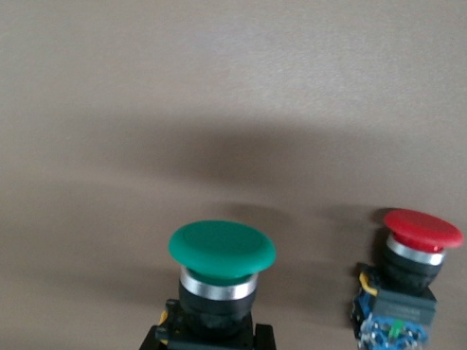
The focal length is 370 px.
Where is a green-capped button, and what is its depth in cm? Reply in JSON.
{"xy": [225, 251], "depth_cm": 13.3}
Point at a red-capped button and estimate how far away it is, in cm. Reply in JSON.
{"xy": [419, 231], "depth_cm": 18.4}
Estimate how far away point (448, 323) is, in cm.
22.4
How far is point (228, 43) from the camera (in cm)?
19.3
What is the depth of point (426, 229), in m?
0.186
